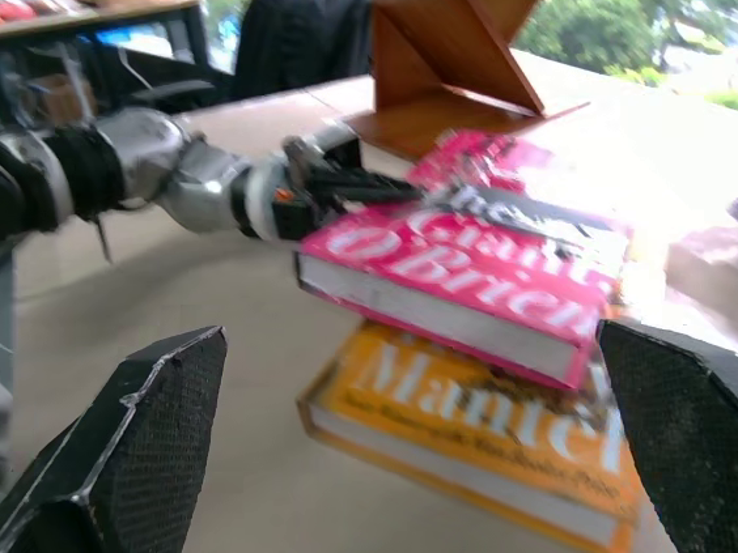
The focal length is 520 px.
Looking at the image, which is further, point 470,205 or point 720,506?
point 470,205

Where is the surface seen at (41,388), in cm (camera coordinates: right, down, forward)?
(-20.5, 7.0, 31.6)

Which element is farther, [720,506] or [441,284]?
[441,284]

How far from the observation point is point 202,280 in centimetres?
39.7

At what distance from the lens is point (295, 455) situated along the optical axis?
0.868ft

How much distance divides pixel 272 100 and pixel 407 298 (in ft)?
2.089

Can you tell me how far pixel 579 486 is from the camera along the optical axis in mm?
216

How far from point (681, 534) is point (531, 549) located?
0.538ft

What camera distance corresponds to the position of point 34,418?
29.8cm

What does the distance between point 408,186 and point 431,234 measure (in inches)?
2.14

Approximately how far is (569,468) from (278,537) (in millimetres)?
132

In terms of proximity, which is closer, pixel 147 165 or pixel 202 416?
pixel 202 416

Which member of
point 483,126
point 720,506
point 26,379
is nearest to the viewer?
point 720,506

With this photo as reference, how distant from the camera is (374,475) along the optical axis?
0.824ft

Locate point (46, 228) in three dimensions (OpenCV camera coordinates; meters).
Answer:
(-0.217, -0.033, 0.343)

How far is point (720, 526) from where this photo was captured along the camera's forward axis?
0.217ft

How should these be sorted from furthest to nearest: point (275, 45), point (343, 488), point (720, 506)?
point (275, 45) > point (343, 488) > point (720, 506)

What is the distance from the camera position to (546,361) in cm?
24.4

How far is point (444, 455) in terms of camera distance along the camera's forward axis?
231mm

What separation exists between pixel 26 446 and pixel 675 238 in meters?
0.466

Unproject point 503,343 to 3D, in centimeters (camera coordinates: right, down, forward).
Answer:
(6.6, 3.3, 25.5)

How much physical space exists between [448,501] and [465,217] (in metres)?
0.170

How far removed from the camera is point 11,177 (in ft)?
1.026
